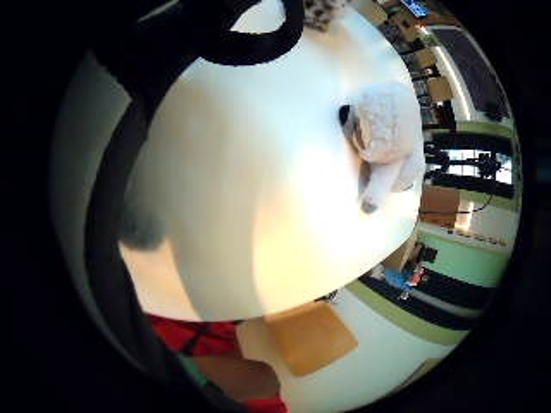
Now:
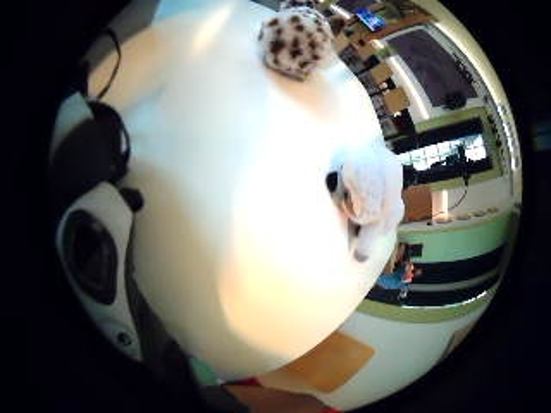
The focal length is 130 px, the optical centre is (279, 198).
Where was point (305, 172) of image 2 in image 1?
[318, 99]
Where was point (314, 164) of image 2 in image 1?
[327, 96]
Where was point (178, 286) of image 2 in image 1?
[173, 175]
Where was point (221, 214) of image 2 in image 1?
[226, 113]
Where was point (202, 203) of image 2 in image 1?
[211, 103]
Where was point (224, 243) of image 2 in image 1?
[224, 139]
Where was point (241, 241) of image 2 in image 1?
[241, 141]
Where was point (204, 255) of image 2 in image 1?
[203, 147]
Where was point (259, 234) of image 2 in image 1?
[259, 139]
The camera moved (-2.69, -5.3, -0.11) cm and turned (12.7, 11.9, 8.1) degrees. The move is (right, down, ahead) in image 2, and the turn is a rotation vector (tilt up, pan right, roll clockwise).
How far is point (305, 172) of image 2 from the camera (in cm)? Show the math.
Same point in image 1: (318, 99)
Lens distortion: too large to triangulate
Estimated depth ≈ 14.1 cm
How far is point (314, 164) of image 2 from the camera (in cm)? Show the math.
Same point in image 1: (327, 96)
Lens distortion: too large to triangulate
Estimated depth ≈ 15.0 cm
